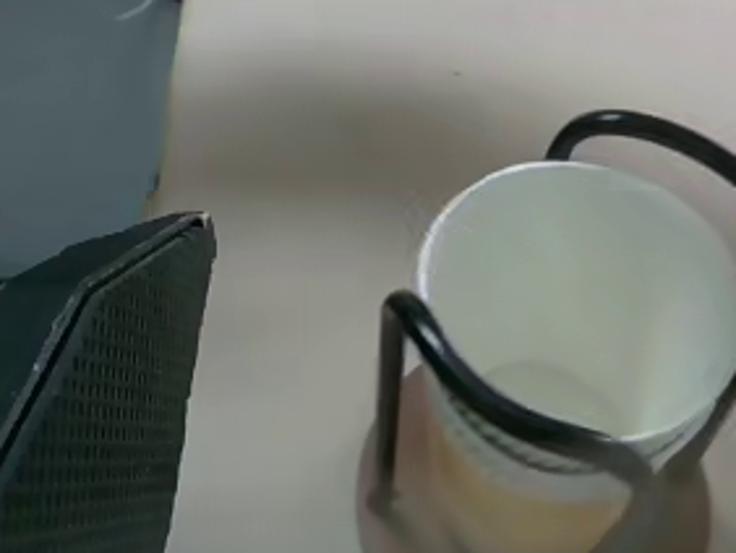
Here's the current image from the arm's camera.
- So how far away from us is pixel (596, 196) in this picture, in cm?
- 21.3 cm
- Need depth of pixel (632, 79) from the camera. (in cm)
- 39.0 cm
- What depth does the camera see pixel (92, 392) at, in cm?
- 7.7 cm
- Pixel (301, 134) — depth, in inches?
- 14.8 in
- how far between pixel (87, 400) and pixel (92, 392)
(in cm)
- 0.1 cm
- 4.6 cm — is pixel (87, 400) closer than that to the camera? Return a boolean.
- false
